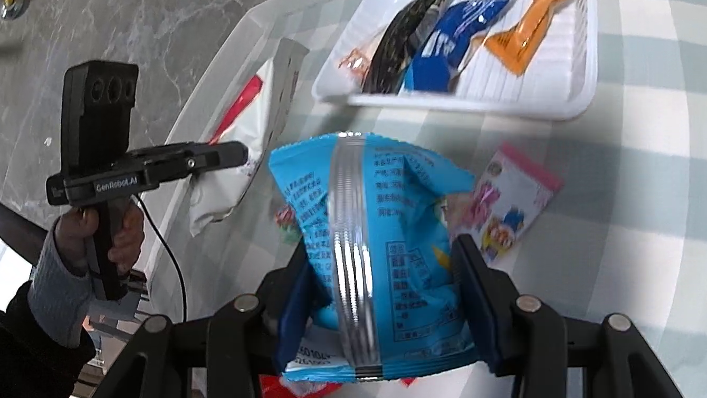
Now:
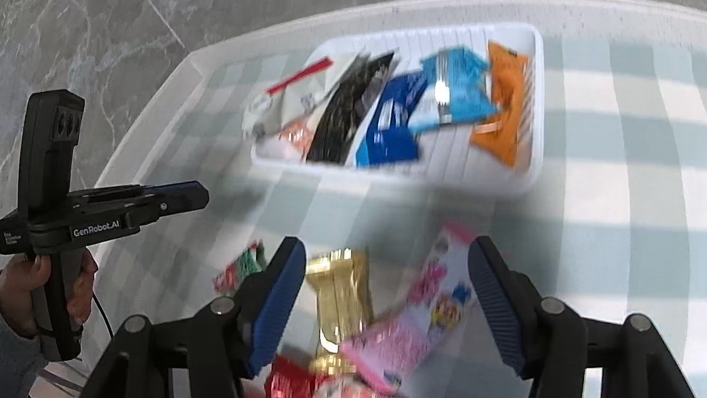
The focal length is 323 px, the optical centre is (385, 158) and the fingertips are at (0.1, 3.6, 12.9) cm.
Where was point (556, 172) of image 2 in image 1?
[613, 96]
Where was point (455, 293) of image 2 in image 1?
[507, 219]
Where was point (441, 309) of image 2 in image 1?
[493, 234]
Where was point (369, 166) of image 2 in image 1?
[418, 94]
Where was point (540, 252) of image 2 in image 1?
[598, 179]
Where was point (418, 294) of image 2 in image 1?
[469, 218]
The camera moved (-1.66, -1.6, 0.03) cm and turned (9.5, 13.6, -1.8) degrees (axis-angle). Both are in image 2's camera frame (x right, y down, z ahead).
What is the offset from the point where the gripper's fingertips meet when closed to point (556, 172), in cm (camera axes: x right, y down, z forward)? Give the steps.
Same point in image 1: (613, 96)
Lens distortion: too large to triangulate
Depth by eye ≈ 22.6 cm
Right of the camera ≈ 13.3 cm
Down from the camera ≈ 1.1 cm
From the fingertips = (right, down, depth) - fingertips = (13.3, 1.1, 22.6) - (0.1, 3.6, 12.9) = (13.2, -2.5, 9.7) cm
Between the fingers? no
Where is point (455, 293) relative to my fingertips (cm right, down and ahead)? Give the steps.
Same point in image 1: (507, 219)
Lens distortion: small
Corrected for the turn = (507, 219) rotated by (-9.5, -13.6, 1.8) degrees = (426, 274)
Shift in x = 426 - 455 = -29 px
Pixels from centre = 426 - 385 = 41 px
Depth = (focal length × move right - pixels from centre × move ahead) / shift = (323 × (-1.66) - 41 × 0.03) / (-29) = (-536.18 - 1.23) / (-29) = -537.41 / (-29) = 18.5 cm
Right of the camera ≈ 4.3 cm
Down from the camera ≈ 8.4 cm
From the fingertips = (right, down, depth) - fingertips = (4.3, 8.4, 18.5) - (0.1, 3.6, 12.9) = (4.2, 4.8, 5.6) cm
Between the fingers? no
